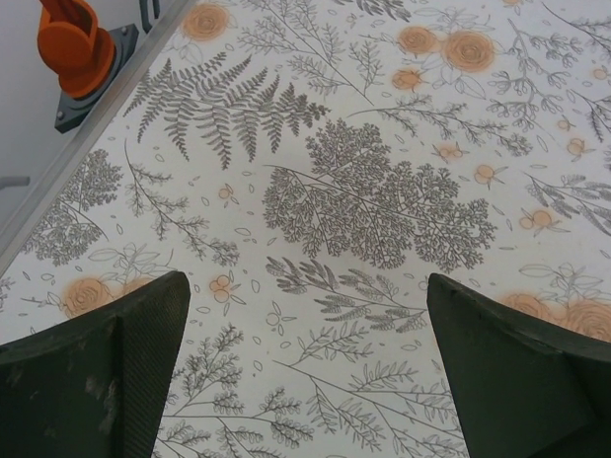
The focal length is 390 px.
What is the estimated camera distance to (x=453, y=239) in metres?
0.256

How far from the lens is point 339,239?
10.25 inches

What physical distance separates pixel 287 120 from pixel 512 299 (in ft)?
0.648

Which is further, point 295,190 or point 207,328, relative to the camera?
point 295,190

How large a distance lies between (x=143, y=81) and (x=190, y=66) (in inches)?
1.59

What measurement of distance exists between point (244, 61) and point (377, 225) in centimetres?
17.2

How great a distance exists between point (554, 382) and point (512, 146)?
0.243 meters

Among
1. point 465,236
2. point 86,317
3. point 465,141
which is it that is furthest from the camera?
point 465,141

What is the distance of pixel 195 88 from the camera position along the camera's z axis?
0.305 meters

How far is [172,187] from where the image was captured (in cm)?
27.9

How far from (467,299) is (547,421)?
0.041 meters

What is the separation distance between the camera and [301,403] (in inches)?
9.04

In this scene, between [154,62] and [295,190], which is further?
[154,62]

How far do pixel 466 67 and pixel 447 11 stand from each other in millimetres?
57

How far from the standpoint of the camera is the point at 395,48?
0.307 meters

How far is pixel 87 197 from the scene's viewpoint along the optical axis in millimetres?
281

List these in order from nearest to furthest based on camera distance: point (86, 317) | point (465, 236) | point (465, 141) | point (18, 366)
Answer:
point (18, 366), point (86, 317), point (465, 236), point (465, 141)

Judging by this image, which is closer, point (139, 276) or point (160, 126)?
point (139, 276)

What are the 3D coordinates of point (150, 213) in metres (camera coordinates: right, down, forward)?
(-0.110, -0.011, 0.274)

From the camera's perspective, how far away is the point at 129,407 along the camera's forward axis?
0.101 metres

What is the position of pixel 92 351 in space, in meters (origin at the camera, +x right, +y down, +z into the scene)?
(-0.047, 0.027, 0.083)

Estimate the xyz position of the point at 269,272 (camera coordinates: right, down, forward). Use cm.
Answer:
(-2.3, 2.9, 25.6)

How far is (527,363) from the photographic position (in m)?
0.080
